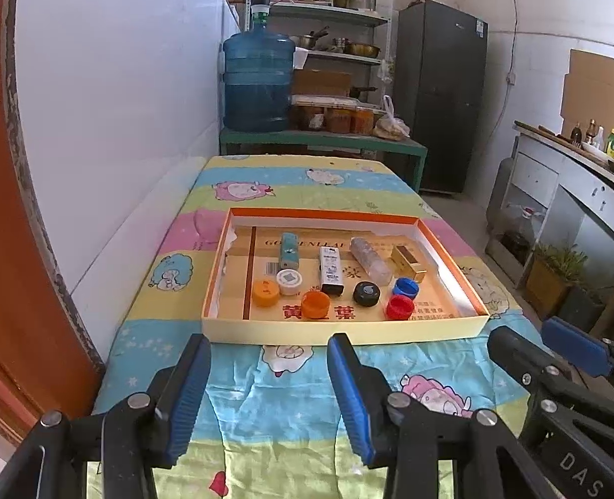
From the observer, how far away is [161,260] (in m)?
0.369

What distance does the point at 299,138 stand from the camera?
3.514 ft

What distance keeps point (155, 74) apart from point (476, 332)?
523 millimetres

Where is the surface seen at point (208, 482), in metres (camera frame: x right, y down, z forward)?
(-0.062, 0.159, 0.158)

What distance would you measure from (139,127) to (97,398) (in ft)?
1.004

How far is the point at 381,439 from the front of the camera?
0.066 meters

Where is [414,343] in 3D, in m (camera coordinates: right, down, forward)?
(0.113, 0.095, 0.293)

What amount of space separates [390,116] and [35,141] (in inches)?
47.27

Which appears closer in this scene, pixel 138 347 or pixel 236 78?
pixel 138 347

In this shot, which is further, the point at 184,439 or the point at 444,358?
the point at 444,358

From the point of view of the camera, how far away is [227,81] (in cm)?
97.9

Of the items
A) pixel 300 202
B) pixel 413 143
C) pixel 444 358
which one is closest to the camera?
pixel 444 358

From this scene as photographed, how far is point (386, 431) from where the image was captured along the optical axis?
0.226ft

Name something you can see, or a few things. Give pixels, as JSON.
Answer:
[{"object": "shallow cardboard tray", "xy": [347, 326]}]

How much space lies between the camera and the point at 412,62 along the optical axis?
176.0cm

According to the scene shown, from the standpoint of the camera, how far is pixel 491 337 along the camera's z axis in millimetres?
133

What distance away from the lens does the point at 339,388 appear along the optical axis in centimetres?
9.6

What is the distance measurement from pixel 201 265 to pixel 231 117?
2.839 ft
